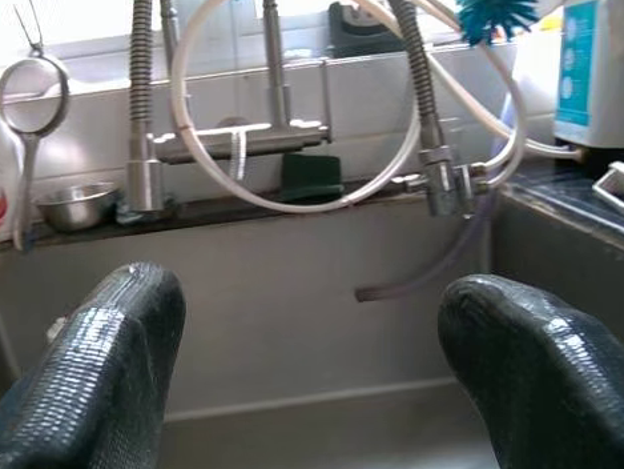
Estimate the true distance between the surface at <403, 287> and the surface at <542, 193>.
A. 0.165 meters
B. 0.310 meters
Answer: A
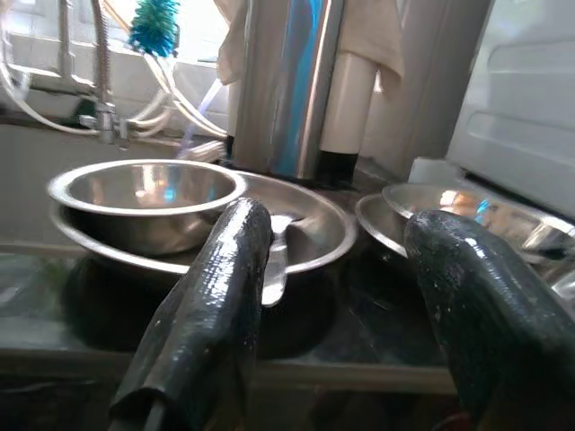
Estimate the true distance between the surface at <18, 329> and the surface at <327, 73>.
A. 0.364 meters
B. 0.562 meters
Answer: A
